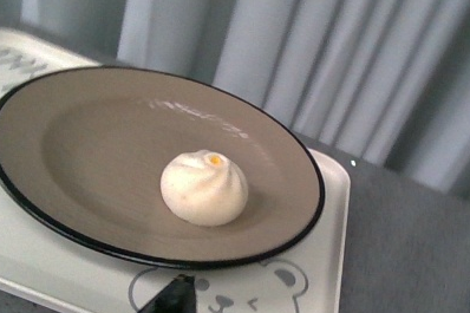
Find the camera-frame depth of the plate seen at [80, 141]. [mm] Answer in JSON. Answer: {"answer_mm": 346}
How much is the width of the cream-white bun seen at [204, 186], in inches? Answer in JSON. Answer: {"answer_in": 2.4}
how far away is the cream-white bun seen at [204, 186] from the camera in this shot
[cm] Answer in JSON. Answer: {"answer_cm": 31.1}
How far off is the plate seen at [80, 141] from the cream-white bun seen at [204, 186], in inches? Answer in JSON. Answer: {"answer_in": 4.3}
